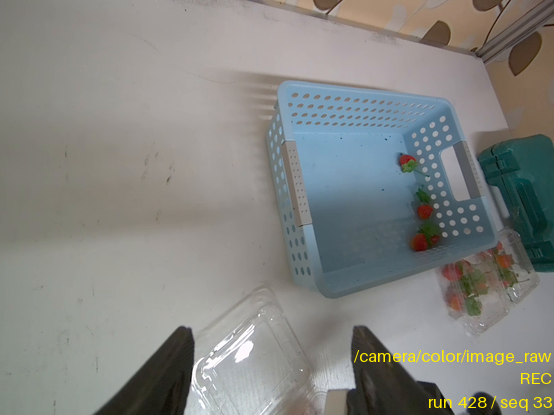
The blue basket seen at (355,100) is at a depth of 0.301 m.
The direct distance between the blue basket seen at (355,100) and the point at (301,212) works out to 0.177 m.
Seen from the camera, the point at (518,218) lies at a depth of 0.455 m.
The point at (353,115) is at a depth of 0.332 m.
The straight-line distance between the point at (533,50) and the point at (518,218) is 0.443 m.
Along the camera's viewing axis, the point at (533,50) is 0.584 m out.
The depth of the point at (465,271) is 0.350 m.
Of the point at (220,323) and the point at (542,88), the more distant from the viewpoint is the point at (542,88).
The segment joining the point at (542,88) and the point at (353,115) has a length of 0.615 m.
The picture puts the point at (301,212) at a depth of 0.218 m.
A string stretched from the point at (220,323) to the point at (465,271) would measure 0.359 m.
